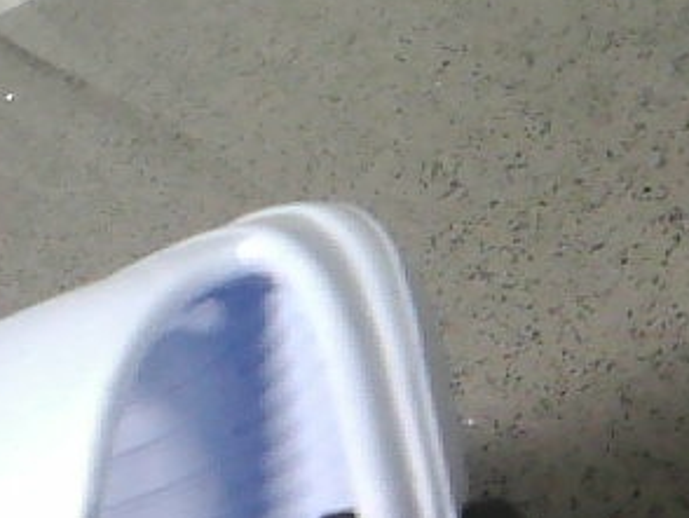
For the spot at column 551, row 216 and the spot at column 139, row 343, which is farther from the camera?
The spot at column 551, row 216 is the farther one.
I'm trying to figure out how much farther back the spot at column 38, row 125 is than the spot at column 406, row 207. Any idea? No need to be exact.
Just about 31 centimetres.
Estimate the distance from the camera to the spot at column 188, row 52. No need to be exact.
The depth is 67 centimetres.
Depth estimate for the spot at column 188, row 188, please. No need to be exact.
Approximately 61 centimetres.
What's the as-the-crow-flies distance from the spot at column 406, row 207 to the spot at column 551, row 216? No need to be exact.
Approximately 8 centimetres.
